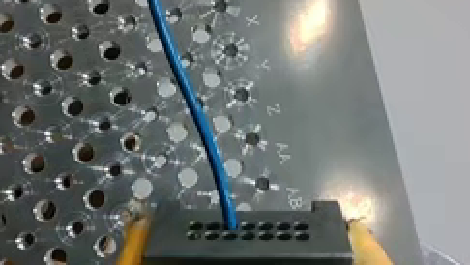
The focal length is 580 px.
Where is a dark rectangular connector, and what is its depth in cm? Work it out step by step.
Pixel: (277, 260)
Opposite edges: (146, 252), (351, 252)
Apparent size = 351 - 146 = 205 px
Actual size ~ 4.1 cm
Depth = focal length * actual size / apparent size = 580 * 4.1 / 205 = 11.6 cm
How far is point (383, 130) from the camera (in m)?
0.26
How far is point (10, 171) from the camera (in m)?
0.24
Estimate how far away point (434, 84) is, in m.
0.28
